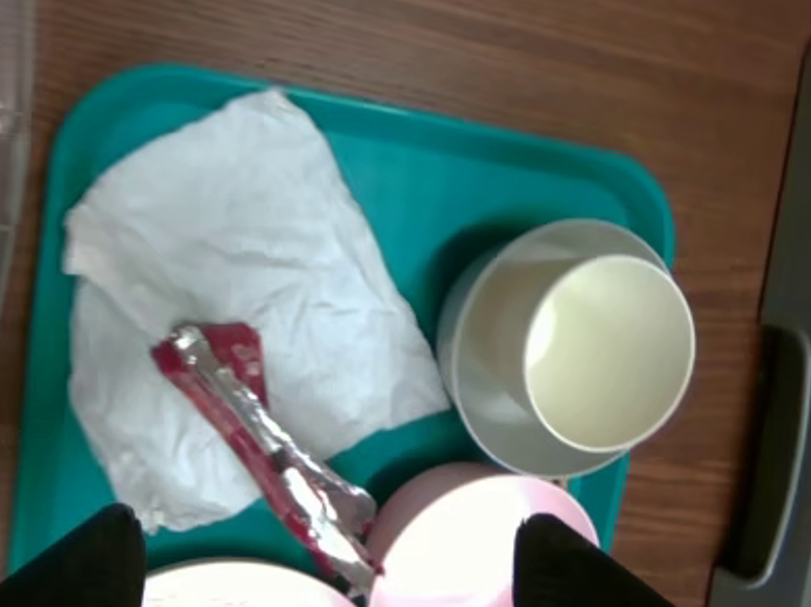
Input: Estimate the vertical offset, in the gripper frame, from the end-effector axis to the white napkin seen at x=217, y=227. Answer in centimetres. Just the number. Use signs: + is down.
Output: 2.7
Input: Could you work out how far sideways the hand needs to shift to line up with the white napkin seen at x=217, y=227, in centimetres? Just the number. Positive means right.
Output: -5.0
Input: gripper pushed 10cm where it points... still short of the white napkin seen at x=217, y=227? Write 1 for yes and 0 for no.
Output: 1
